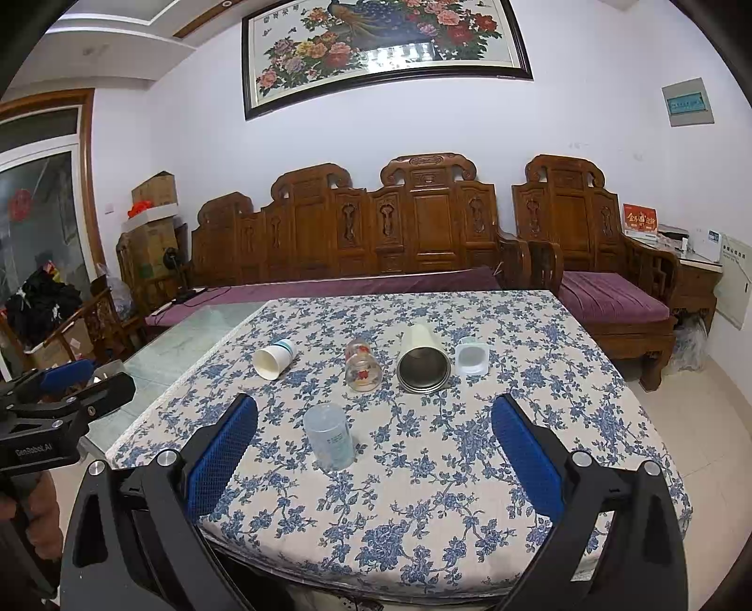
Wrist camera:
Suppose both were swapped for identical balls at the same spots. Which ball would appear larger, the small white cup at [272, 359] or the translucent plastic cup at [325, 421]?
The translucent plastic cup
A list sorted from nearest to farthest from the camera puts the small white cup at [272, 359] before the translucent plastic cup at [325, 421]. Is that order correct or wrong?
Wrong
